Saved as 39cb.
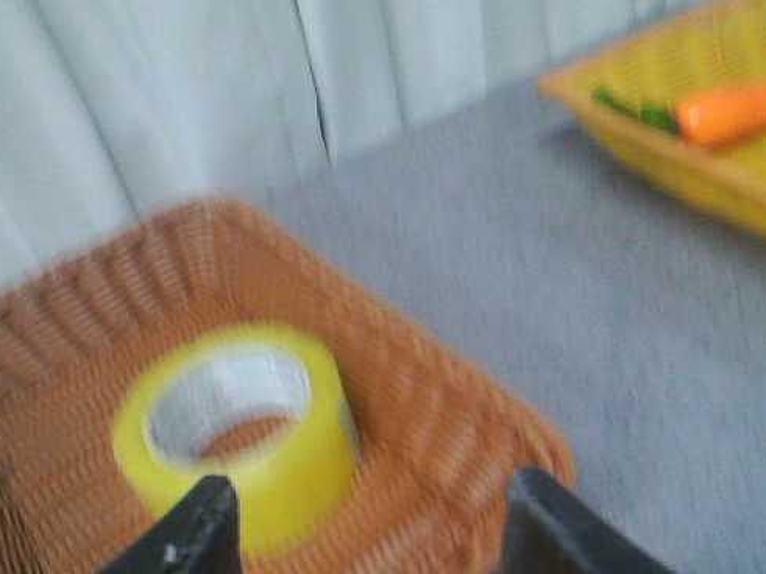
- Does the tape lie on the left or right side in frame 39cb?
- Left.
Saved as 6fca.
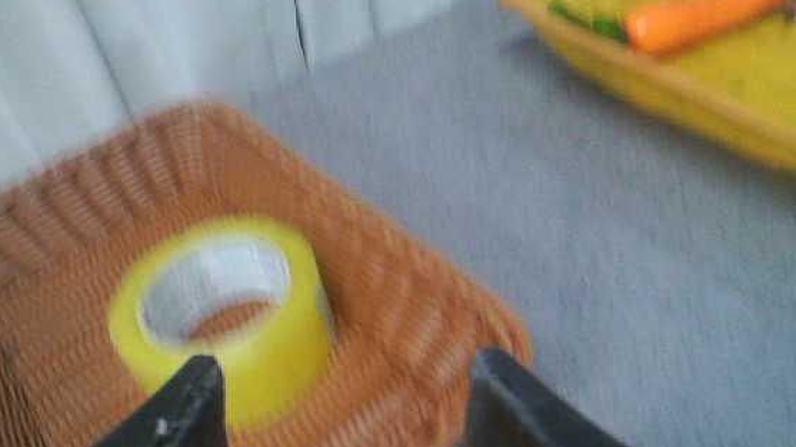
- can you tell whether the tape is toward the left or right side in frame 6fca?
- Left.
